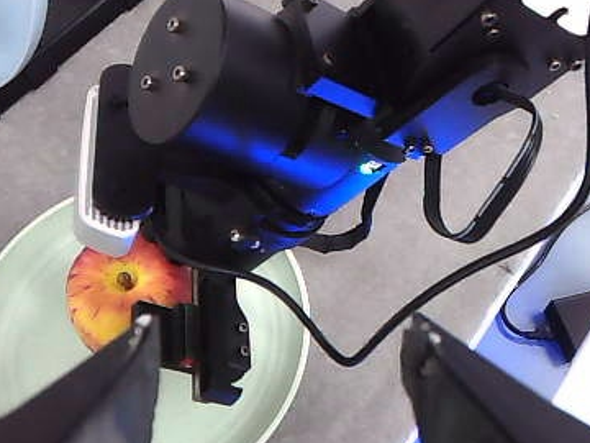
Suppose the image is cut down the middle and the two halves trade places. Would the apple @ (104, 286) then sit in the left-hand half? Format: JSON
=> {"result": "no"}
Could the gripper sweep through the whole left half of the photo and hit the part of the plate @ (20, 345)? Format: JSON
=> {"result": "yes"}
